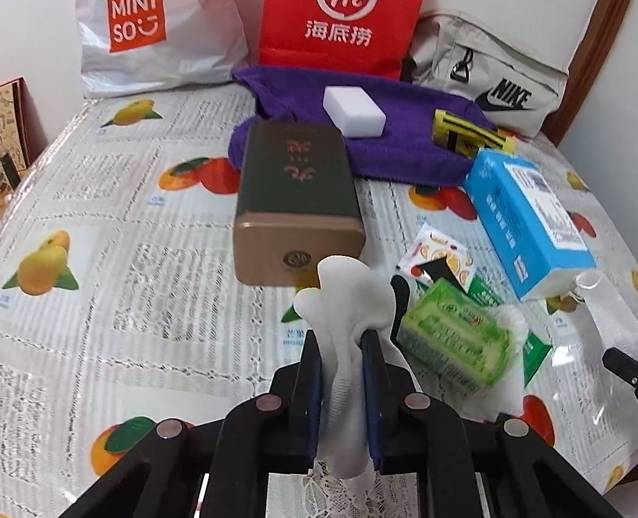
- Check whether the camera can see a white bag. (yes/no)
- yes
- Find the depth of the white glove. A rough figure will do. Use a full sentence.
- Along the camera's viewing axis, the white glove is 11 centimeters out.
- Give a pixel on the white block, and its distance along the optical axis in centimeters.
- (353, 111), 33 centimeters
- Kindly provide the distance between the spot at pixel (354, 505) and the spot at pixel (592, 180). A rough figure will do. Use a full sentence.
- The straight-line distance between the spot at pixel (354, 505) and the spot at pixel (592, 180) is 83 centimeters.
